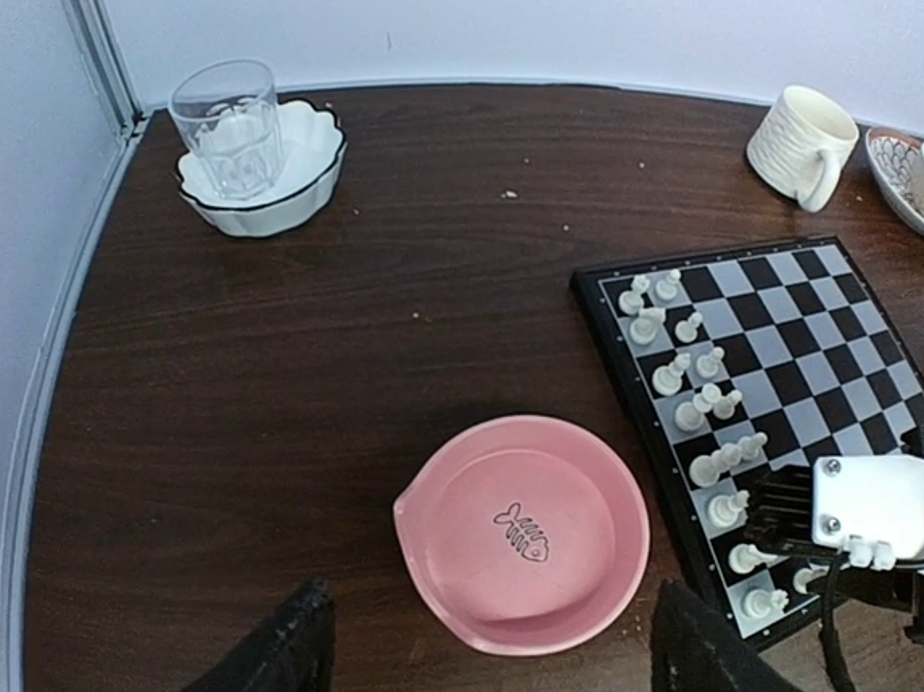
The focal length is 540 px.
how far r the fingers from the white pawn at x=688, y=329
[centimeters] 30.0
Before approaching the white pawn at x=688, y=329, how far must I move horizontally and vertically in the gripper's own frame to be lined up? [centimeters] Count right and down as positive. [13.2, 5.9]
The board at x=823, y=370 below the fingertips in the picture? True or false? false
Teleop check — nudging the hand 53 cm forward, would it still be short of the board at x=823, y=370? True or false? false
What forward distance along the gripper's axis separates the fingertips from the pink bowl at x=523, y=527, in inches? 6.1
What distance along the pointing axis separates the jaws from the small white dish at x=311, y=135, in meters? 0.393
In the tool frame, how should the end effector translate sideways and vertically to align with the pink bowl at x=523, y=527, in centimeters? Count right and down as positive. [1.6, 13.3]
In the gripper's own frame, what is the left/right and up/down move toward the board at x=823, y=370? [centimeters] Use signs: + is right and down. [24.8, 8.9]
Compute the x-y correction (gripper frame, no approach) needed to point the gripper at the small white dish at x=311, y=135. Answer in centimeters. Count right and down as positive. [-15.8, -6.2]
